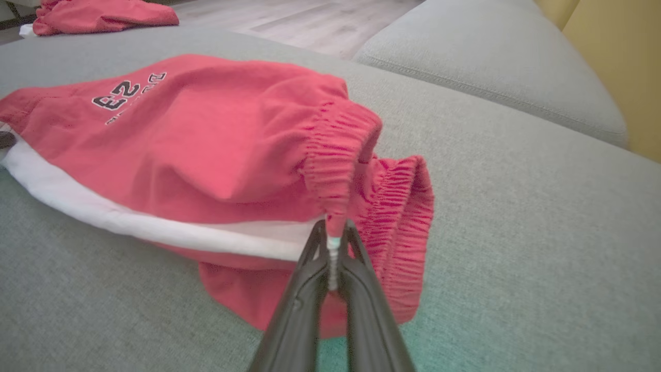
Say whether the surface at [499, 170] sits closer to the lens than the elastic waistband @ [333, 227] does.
No
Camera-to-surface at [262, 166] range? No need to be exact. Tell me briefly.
The surface at [262, 166] appears at a camera distance of 10cm.
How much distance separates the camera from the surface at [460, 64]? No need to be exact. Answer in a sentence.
In this image, the depth of the surface at [460, 64] is roughly 48cm.
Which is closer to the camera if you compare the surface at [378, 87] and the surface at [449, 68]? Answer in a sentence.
Between the surface at [378, 87] and the surface at [449, 68], the lens is nearest to the surface at [378, 87].
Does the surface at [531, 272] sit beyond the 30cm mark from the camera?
No
